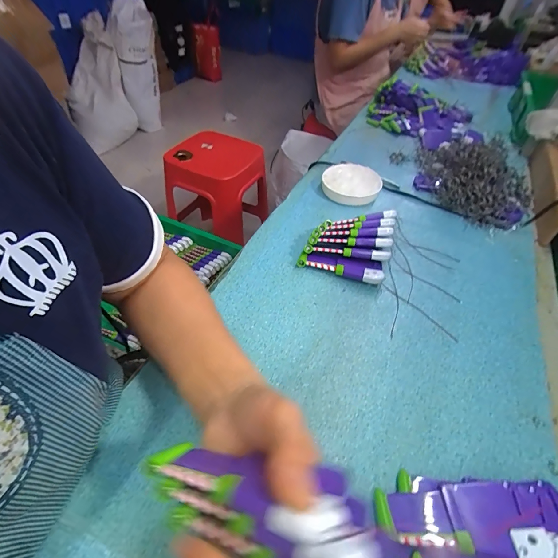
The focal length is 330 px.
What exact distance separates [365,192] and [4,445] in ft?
1.855

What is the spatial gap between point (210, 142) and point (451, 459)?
136.3 cm

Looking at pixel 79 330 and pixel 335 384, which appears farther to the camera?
pixel 335 384

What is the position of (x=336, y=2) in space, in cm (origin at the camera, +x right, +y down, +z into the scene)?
(23.8, -113.3, 134.3)

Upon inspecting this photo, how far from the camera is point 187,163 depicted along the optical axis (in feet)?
4.038

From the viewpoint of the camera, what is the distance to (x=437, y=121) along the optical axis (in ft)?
3.012

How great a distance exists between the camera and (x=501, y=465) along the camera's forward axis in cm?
30.9

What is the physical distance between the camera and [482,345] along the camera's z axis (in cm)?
40.5

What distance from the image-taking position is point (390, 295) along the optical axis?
453 millimetres

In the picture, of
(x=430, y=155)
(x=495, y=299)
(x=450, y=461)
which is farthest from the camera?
(x=430, y=155)

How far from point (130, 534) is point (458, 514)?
0.262 m

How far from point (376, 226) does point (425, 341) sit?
0.182m

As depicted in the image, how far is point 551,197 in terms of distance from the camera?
2.005ft

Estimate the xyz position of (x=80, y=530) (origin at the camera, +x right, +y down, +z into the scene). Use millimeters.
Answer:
(-158, 201, 262)

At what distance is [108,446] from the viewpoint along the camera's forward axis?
12.00 inches

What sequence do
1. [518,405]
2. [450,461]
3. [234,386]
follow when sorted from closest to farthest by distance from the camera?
[234,386] < [450,461] < [518,405]

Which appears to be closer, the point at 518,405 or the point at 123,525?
the point at 123,525

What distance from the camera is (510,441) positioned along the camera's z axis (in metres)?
0.326

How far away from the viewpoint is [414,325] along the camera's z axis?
0.418 metres

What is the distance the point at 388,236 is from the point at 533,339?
0.734 ft

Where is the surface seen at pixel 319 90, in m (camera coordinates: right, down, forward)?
(0.185, -0.869, 1.511)

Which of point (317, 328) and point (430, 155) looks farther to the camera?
point (430, 155)

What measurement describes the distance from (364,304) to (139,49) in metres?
2.602
